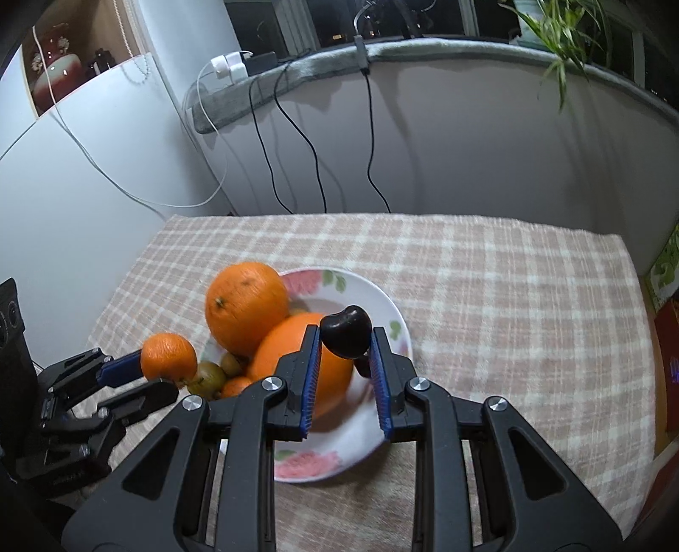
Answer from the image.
**Question:** Any idea how far pixel (491, 262) is from pixel (537, 169) in millimetres?
**Answer:** From pixel (491, 262) to pixel (537, 169) it is 270 millimeters.

**Question:** What's the camera depth reading for pixel (289, 220) in millimetres?
**Answer:** Measured from the camera, pixel (289, 220) is 356 millimeters away.

**Question:** What's the straight distance from pixel (397, 46) over to pixel (436, 307) in millimetres?
**Answer:** Straight-line distance, pixel (397, 46) to pixel (436, 307): 358 millimeters.

**Question:** Let me know whether pixel (436, 307) is farther from the camera than 100 millimeters. Write 1 for yes and 0 for no.
**Answer:** 1

**Question:** Between pixel (289, 220) and pixel (146, 257), how far is it in millimetres?
**Answer:** The estimated distance from pixel (289, 220) to pixel (146, 257) is 327 millimeters.

**Question:** In this picture, how far from the camera is pixel (146, 257) in millimetres?
**Answer:** Relative to the camera, pixel (146, 257) sits at a depth of 417 millimeters.

**Question:** Work out how far pixel (397, 46) is from the camera's viewpoint. Use millimetres.
**Answer:** The camera depth at pixel (397, 46) is 270 millimeters.

